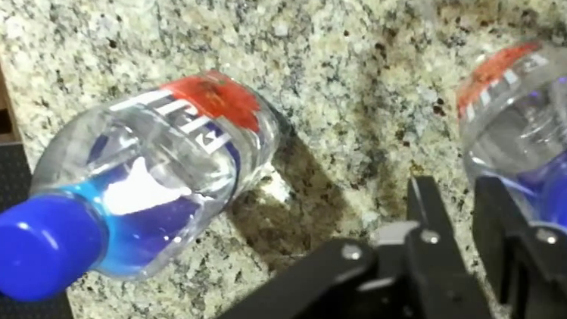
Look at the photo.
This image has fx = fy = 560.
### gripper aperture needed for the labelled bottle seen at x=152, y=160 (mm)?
64mm

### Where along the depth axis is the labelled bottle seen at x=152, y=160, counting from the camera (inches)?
8.2in.

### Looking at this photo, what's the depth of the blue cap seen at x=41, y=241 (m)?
It's roughly 0.165m from the lens.

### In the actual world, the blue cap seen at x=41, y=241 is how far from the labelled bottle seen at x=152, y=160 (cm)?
Straight line: 5.3cm.

